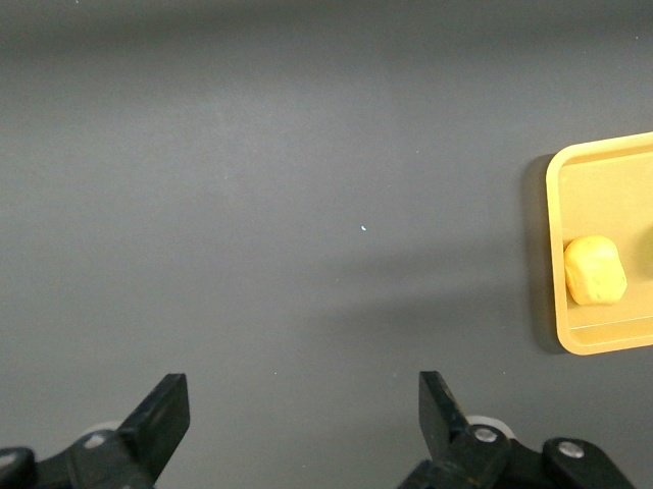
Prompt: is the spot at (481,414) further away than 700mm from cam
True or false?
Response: false

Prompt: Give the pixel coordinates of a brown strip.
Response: I can't answer that: there isn't a brown strip in the photo.

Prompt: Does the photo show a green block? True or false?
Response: false

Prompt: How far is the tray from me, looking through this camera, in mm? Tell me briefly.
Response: About 491mm.

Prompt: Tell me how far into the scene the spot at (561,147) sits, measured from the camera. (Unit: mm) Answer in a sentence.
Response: It's roughly 487mm from the lens.

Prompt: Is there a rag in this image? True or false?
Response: false

